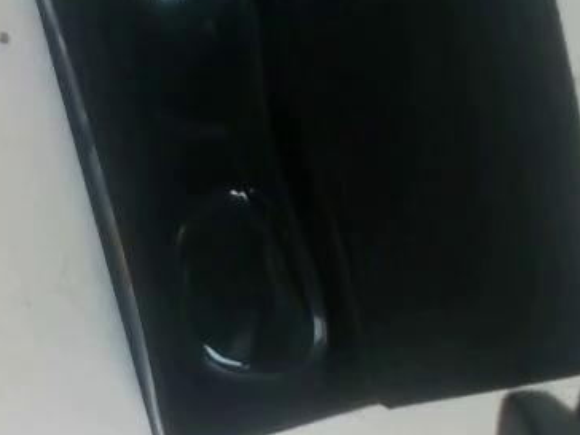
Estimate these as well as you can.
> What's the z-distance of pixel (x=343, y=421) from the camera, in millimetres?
approx. 320 millimetres
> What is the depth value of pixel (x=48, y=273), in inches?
approx. 11.8 inches
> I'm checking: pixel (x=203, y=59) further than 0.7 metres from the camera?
no
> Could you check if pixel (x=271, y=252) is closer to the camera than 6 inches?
no
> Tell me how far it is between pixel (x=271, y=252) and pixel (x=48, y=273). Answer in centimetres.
approx. 7.1 centimetres
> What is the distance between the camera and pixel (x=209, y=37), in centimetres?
approx. 29.4 centimetres
